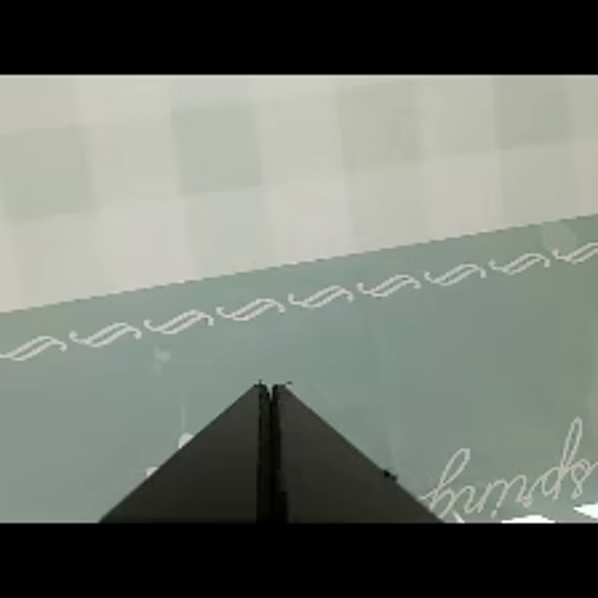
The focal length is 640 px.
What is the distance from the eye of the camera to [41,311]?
0.292 metres

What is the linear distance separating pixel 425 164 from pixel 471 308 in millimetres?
75

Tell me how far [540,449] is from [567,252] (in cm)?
10.4

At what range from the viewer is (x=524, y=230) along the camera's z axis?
322 millimetres

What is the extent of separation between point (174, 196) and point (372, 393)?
0.446ft

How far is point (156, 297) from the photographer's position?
299 millimetres

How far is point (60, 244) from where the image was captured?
28.9 centimetres

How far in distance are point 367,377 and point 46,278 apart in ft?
0.522

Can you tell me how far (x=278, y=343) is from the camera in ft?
1.018

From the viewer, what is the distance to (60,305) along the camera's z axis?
29.3 cm

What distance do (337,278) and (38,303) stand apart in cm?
13.9

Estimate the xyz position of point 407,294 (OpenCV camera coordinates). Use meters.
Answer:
(0.063, -0.007, 0.317)

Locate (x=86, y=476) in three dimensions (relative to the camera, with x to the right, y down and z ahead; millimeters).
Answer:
(-91, 80, 305)

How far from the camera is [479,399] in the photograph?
0.329 metres

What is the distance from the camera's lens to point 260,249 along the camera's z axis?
0.995 feet

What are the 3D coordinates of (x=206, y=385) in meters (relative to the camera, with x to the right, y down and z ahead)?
(-0.034, 0.037, 0.308)

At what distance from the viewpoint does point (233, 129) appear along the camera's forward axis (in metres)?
0.295

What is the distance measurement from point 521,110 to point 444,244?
7.5cm
